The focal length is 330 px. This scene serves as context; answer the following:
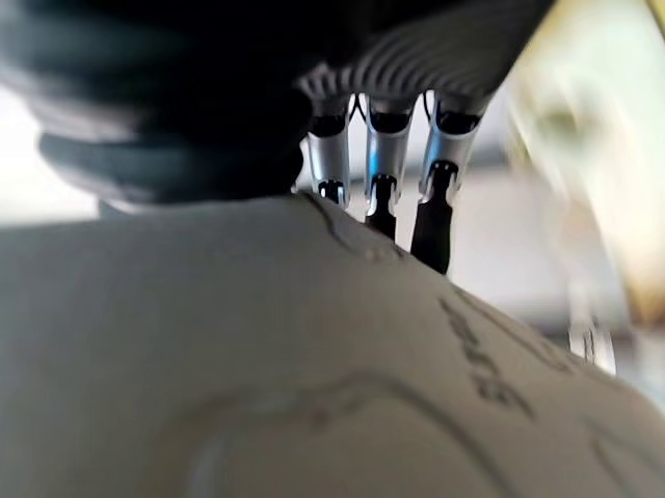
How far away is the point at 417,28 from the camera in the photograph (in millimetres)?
54

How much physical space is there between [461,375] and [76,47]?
0.09 m

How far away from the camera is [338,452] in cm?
4.7

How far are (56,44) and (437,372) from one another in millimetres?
88

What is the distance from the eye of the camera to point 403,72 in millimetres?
62

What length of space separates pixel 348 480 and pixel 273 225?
0.171 feet

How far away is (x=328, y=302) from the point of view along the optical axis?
65mm

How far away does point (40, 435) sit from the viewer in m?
0.04

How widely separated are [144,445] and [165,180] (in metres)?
0.05

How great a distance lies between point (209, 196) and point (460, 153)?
85 millimetres

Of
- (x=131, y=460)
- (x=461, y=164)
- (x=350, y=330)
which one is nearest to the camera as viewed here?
(x=131, y=460)

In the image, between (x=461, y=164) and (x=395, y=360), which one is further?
(x=461, y=164)

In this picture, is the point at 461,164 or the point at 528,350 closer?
the point at 528,350

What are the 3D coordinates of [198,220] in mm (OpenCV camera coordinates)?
(-28, -11, 76)

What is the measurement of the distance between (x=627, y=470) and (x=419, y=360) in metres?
0.04

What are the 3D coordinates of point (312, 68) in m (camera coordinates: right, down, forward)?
(-0.001, -0.037, 0.061)

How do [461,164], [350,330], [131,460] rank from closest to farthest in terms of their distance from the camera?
[131,460] < [350,330] < [461,164]

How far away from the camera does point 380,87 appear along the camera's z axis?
65mm

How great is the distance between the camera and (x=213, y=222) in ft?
0.25

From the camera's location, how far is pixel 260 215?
3.05 inches

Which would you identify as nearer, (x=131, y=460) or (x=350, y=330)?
(x=131, y=460)

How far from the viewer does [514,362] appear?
0.223ft

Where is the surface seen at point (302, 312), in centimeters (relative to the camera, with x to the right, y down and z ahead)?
(-0.3, 0.9, 6.3)
